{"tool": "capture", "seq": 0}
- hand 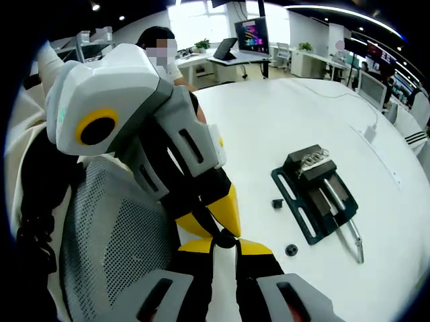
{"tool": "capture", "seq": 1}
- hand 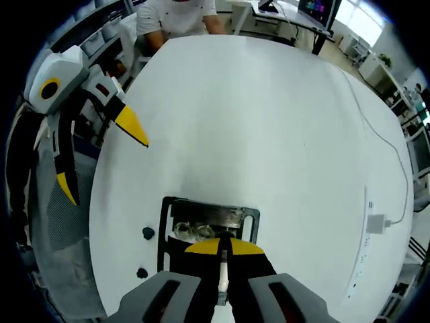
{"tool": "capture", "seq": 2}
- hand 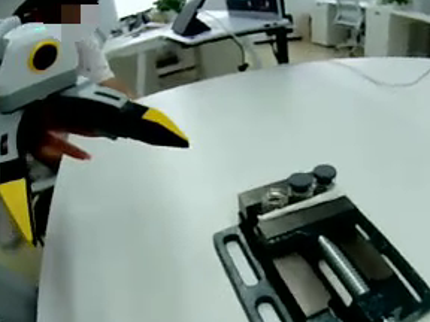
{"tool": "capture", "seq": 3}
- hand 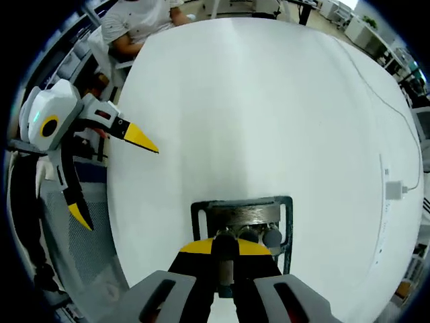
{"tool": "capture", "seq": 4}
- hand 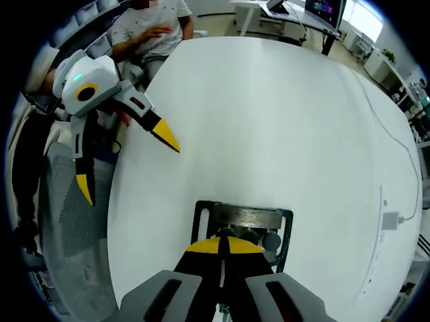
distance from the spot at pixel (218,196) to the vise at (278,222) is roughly 9 cm
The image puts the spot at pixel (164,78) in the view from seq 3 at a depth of 22 cm.
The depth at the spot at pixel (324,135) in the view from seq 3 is 18 cm.
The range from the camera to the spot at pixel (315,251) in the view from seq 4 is 16 cm.
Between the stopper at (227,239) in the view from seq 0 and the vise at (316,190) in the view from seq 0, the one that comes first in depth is the stopper.
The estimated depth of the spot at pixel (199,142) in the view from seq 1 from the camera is 21 cm.
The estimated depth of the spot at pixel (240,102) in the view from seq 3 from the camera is 20 cm.
